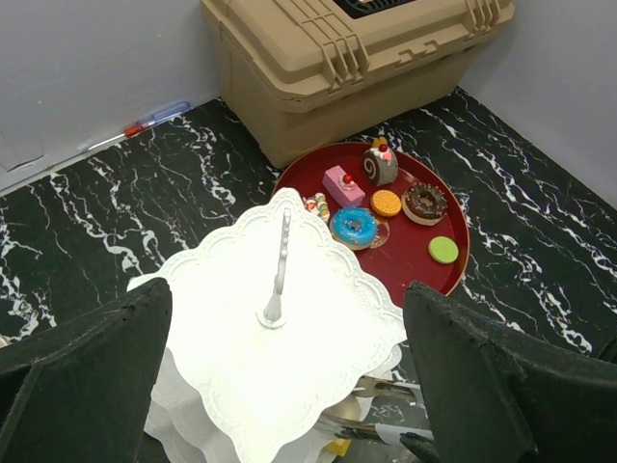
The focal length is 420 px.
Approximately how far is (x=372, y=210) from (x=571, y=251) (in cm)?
33.0

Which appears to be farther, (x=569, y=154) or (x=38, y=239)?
(x=569, y=154)

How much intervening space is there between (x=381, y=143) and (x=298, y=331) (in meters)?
0.44

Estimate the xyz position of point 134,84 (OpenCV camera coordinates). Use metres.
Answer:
(-0.271, -0.229, 0.639)

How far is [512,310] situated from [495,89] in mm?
453

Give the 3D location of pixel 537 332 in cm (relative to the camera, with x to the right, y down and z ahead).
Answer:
(32.6, 14.3, 60.0)

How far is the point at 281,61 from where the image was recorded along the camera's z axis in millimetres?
496

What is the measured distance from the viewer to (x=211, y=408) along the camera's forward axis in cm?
24.7

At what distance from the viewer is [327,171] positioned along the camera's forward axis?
2.113 feet

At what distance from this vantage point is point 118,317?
10.2cm

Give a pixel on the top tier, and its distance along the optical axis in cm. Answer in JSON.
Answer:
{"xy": [277, 329], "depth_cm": 28.6}

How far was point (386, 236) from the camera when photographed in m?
0.64

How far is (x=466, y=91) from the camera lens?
0.88 metres

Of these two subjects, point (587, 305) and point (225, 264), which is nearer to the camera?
point (225, 264)

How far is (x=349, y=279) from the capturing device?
0.31 meters

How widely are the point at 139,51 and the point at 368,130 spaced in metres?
0.40

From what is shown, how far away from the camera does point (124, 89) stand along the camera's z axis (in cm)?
63.4

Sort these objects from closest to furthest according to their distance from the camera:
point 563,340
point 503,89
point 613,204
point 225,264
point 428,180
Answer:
point 225,264 < point 563,340 < point 428,180 < point 613,204 < point 503,89
